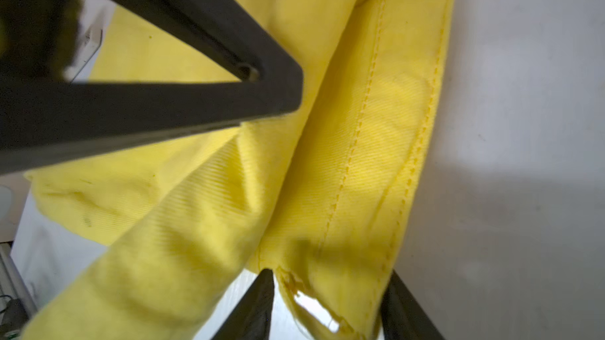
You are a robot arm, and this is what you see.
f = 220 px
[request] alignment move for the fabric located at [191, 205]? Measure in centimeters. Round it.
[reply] left 5 centimeters / up 3 centimeters
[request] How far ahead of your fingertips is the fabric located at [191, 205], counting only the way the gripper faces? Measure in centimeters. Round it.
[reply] 1 centimeter
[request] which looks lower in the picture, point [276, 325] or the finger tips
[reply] point [276, 325]
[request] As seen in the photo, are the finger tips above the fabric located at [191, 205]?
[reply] no
